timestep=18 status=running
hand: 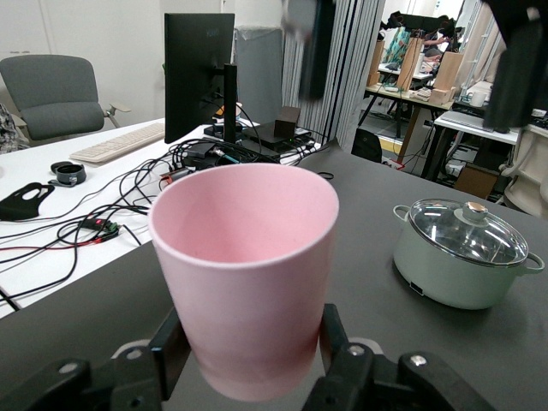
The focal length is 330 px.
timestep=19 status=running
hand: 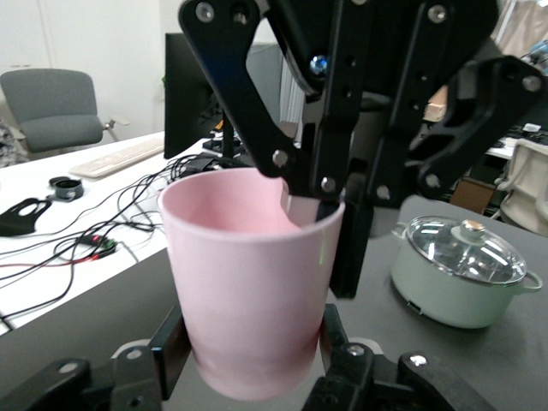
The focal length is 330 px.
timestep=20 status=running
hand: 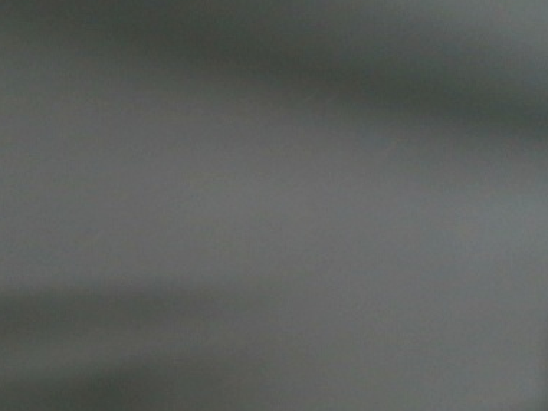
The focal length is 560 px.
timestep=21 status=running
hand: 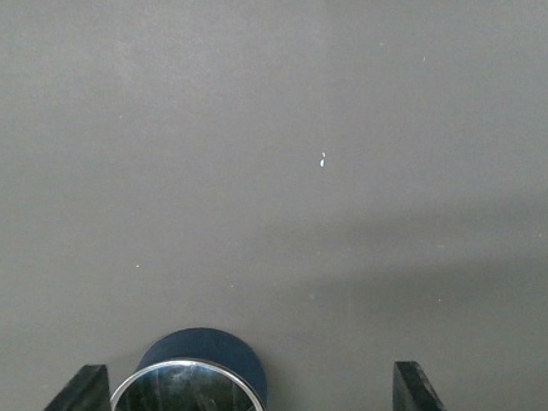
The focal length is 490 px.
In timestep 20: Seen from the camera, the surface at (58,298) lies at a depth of 37.5 cm.
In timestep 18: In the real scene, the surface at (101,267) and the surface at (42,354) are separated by 19.7 cm, point to point.
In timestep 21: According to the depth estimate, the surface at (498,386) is 57.8 cm from the camera.
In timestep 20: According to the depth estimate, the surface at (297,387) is 51.1 cm from the camera.
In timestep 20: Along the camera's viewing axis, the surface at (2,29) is 35.2 cm out.
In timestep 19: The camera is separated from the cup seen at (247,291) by 10.0 cm.
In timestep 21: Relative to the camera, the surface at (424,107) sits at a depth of 51.2 cm.
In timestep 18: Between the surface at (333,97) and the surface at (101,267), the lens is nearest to the surface at (101,267).
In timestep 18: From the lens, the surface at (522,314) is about 69.5 cm away.
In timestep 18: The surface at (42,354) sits 51.0 cm from the camera.
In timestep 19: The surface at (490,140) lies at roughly 12.1 cm from the camera.
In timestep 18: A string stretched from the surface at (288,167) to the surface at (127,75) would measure 260.7 cm.
